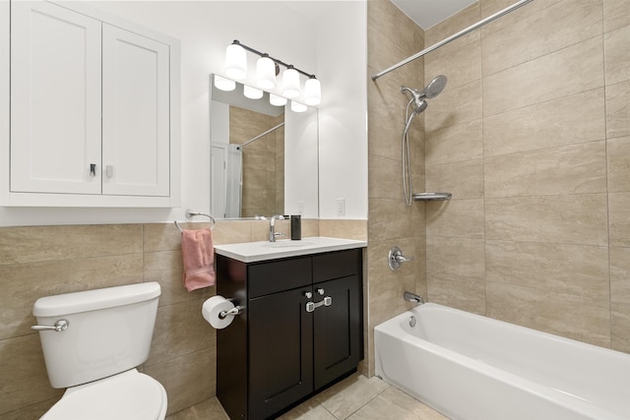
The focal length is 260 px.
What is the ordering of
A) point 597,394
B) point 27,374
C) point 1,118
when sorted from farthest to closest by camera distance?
point 597,394 > point 27,374 > point 1,118

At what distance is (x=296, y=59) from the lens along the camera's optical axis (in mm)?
2000

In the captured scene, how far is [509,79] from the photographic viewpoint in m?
1.76

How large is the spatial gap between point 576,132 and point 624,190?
392mm

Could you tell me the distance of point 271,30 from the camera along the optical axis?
1861mm

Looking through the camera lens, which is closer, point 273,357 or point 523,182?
point 273,357

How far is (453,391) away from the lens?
4.47 ft

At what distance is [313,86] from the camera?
6.34 feet

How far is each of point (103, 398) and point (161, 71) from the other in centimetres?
141

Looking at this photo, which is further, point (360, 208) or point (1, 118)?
point (360, 208)

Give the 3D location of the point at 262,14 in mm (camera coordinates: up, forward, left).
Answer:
(1374, 1812, 369)

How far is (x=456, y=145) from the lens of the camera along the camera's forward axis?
2023 millimetres

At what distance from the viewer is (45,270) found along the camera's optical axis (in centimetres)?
111

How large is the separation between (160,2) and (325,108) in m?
1.16

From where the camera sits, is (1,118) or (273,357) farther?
(273,357)

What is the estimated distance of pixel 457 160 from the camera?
2020 millimetres

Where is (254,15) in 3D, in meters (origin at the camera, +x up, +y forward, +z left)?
(1.34, 1.77, 0.42)

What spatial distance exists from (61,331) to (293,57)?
2.08m

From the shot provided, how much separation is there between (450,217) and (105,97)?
2.27 m

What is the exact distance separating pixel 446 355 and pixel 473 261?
82 cm

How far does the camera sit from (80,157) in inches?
41.7

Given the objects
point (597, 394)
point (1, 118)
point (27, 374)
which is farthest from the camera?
point (597, 394)

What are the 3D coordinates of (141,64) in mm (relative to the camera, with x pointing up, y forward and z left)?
(679, 1204, 810)
